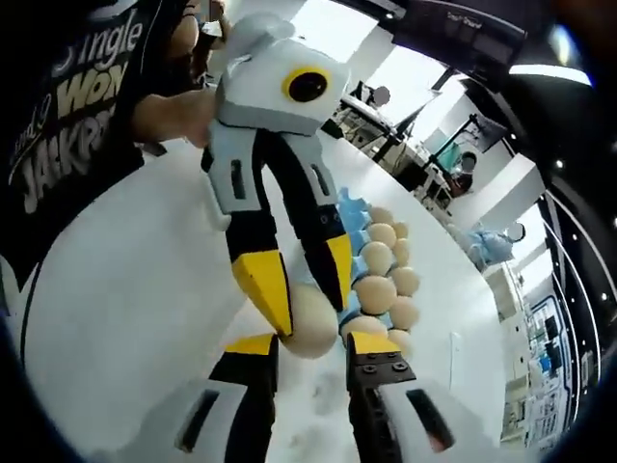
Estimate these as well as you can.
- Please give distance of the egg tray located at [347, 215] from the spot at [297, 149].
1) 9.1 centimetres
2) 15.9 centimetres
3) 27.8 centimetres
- 2
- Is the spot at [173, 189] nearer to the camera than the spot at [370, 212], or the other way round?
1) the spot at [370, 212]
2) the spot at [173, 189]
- 2
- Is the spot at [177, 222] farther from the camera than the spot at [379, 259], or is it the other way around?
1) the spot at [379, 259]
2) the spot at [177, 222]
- 1
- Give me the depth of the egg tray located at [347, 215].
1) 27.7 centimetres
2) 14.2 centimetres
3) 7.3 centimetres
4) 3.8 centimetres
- 1
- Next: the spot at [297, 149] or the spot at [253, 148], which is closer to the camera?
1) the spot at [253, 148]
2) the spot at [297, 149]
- 1
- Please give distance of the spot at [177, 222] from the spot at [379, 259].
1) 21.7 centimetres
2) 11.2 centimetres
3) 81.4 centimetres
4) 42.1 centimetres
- 1
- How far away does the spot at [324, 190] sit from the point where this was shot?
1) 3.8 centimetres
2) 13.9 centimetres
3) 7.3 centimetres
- 2
